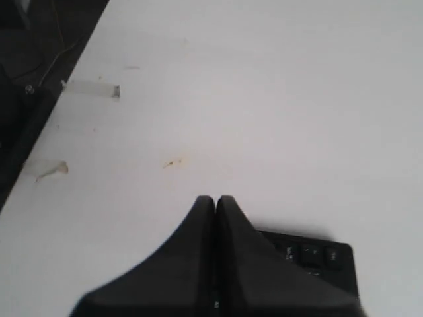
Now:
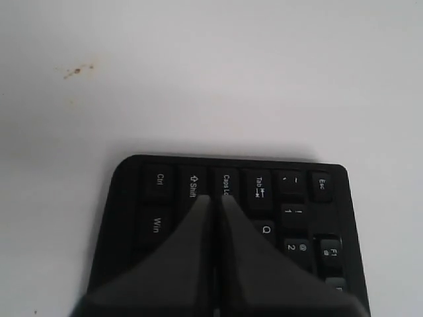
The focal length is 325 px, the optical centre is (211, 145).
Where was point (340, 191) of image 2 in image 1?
[347, 263]
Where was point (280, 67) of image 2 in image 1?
[308, 167]
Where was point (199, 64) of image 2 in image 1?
[250, 162]
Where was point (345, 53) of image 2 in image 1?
[358, 159]
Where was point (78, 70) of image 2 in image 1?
[172, 163]
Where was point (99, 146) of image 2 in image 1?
[182, 215]
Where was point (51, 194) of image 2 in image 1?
[152, 245]
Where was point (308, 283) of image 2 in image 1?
on the gripper
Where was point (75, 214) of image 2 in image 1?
hidden
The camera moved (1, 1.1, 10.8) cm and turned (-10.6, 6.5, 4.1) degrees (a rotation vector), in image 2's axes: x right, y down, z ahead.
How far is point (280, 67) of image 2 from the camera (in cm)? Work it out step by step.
In image 1: (308, 167)
Lens distortion: small
Corrected for the turn = (308, 167) rotated by (10.6, -6.5, -4.1) degrees = (269, 101)
Parallax in y = 101 - 67 = 34 px
Pixels from centre = 101 - 145 = -44 px
Depth = (focal length · move down - pixels from centre · move ahead) / parallax = (325 · 1.1 - (-44) · 10.8) / 34 = (357.5 - (-475.2)) / 34 = 832.7 / 34 = 24.5 cm
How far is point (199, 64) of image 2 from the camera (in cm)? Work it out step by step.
In image 1: (250, 162)
Lens distortion: small
Corrected for the turn = (250, 162) rotated by (10.6, -6.5, -4.1) degrees = (212, 100)
Parallax in y = 100 - 64 = 36 px
Pixels from centre = 100 - 145 = -45 px
Depth = (focal length · move down - pixels from centre · move ahead) / parallax = (325 · 1.1 - (-45) · 10.8) / 36 = (357.5 - (-486)) / 36 = 843.5 / 36 = 23.4 cm
